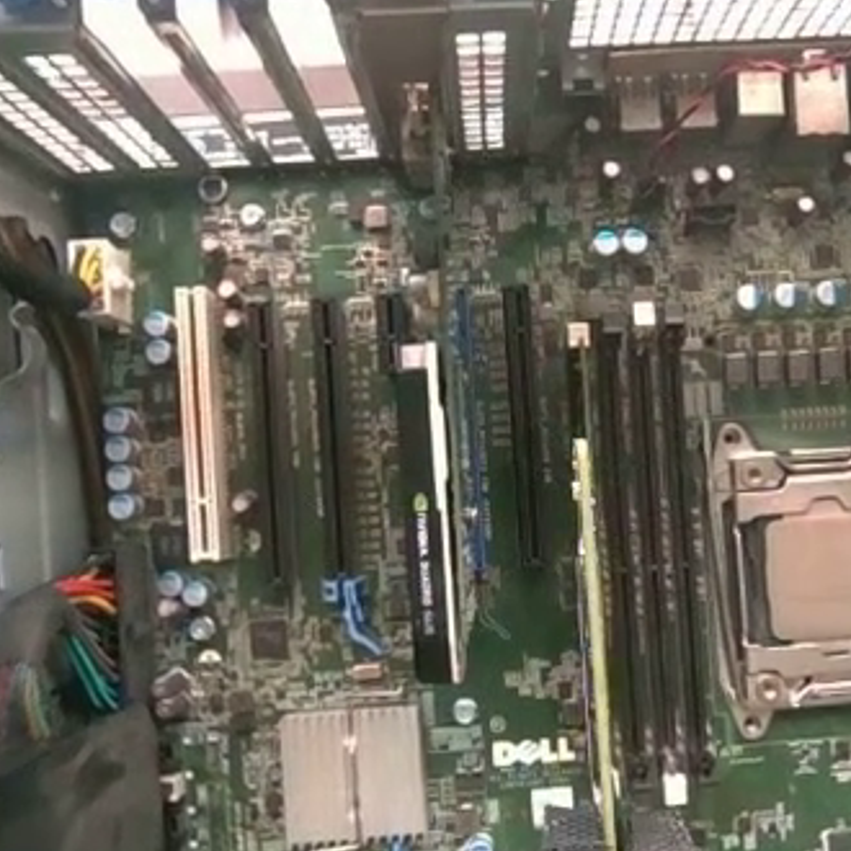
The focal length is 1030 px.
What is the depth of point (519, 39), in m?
0.247
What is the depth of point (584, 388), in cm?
33.0
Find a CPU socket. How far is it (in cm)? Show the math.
Location: (829, 604)
Opposite edges: (816, 449), (840, 703)
Size in pixels = sqrt((840 - 816)^2 + (703 - 449)^2) = 255 px
Real size ≈ 8.3 cm
Depth = focal length * real size / size in pixels = 1030 * 8.3 / 255 = 33.5 cm
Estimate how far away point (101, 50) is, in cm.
23.7
